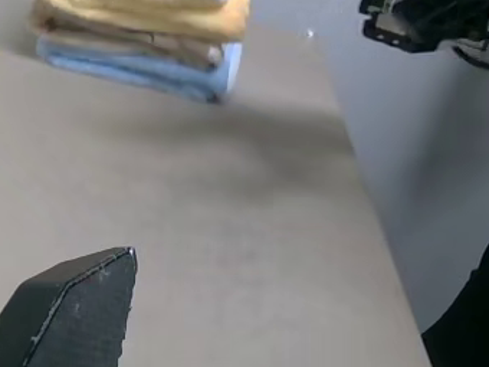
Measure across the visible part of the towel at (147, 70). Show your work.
Physical size ≈ 14.7 cm
Opposite edges: (64, 68), (237, 73)
Size in pixels = √((237 - 64)² + (73 - 68)²) = 173 px
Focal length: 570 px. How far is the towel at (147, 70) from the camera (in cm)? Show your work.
Distance = focal length · physical size / size in pixels = 570 · 14.7 / 173 = 48.4 cm
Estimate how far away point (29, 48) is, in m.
0.50
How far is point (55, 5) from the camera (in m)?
0.44
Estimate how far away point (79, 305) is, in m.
0.08
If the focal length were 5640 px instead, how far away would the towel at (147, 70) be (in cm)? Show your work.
Distance = focal length · physical size / size in pixels = 5640 · 14.7 / 173 = 479.2 cm
